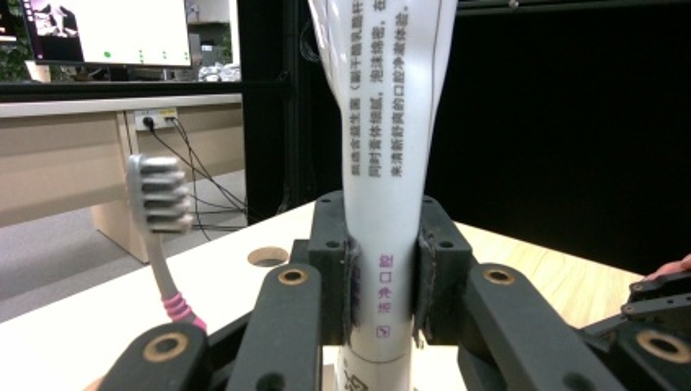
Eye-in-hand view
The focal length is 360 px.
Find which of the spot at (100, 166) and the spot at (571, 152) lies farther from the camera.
spot at (100, 166)

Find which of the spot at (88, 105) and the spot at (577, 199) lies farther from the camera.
spot at (88, 105)

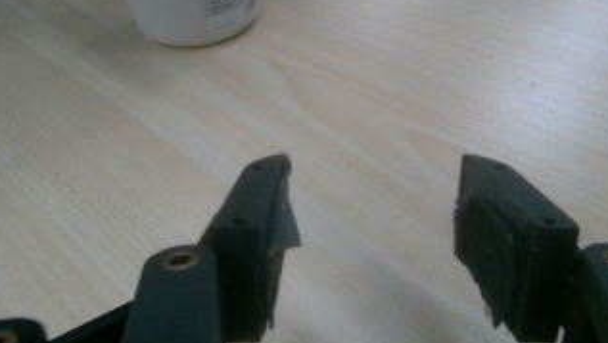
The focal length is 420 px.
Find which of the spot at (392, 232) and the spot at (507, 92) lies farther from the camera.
spot at (507, 92)

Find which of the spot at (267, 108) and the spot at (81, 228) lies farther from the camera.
spot at (267, 108)

